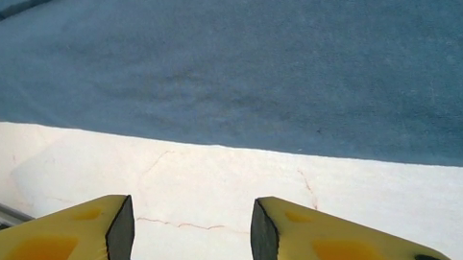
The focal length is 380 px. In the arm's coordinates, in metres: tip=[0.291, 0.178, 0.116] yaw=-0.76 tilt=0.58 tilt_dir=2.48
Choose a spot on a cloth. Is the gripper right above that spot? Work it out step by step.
Cloth: at (320, 21)
Going straight down, the gripper lands at: (318, 59)
Offset right in the picture ≈ -0.002 m
Offset up in the picture ≈ 0.018 m
Picture right, in the arm's axes = (cos(yaw), sin(yaw)) = (cos(-0.76), sin(-0.76)) = (0.725, -0.689)
Picture up, in the arm's axes = (-sin(yaw), cos(yaw)) = (0.689, 0.725)
Move = offset right · picture right + offset up · picture up = -0.002 · (0.725, -0.689) + 0.018 · (0.689, 0.725) = (0.011, 0.014) m
Goal = tip + move = (0.291, 0.178) + (0.011, 0.014) = (0.302, 0.192) m
Length of the move = √(0.011² + 0.014²) = 0.018 m
Lined up (within 0.02 m)? 0.018 < 0.02, so yes
